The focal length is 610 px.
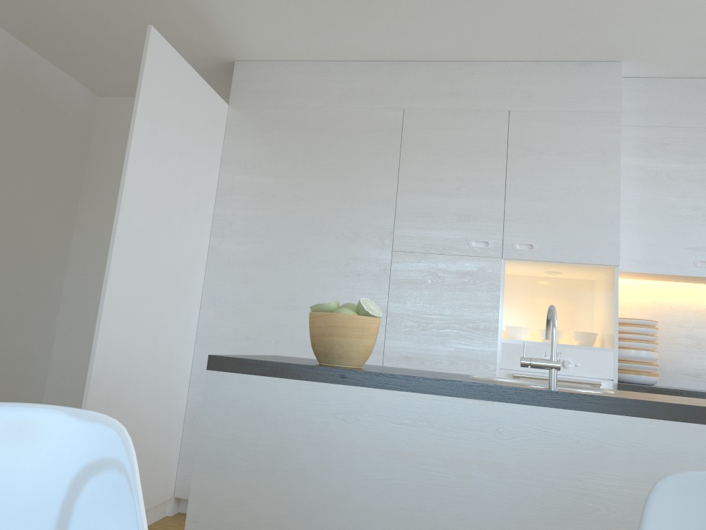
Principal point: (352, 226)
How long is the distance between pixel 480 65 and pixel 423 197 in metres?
0.85

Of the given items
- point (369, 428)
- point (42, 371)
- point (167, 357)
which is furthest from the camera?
point (42, 371)

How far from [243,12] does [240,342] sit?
1824 mm

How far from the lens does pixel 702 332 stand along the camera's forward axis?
3.59 metres

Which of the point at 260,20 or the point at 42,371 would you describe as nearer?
the point at 260,20

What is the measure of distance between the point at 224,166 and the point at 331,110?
740 mm

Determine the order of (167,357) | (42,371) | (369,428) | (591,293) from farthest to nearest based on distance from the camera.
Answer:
(42,371) → (591,293) → (167,357) → (369,428)

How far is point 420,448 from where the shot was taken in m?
1.48

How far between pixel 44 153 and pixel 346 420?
138 inches

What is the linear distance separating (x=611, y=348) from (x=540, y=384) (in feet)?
4.60

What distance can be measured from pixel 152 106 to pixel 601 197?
2364 millimetres

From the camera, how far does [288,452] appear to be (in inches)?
60.5

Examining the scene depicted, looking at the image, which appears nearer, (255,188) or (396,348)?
(396,348)

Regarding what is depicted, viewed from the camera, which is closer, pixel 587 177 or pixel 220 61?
pixel 587 177

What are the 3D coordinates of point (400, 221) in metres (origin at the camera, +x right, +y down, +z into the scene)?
(0.27, -0.03, 3.46)

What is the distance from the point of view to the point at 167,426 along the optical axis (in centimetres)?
326

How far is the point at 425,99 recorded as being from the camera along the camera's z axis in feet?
11.7

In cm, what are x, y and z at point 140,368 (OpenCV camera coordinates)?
(-103, 69, 296)

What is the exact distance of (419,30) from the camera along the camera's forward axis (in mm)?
3285

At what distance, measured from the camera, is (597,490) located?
1.39 m

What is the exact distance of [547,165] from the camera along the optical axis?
337 cm

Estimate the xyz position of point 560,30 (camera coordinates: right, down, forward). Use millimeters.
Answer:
(1070, -1014, 3152)

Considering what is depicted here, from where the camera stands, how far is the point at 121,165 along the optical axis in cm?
456
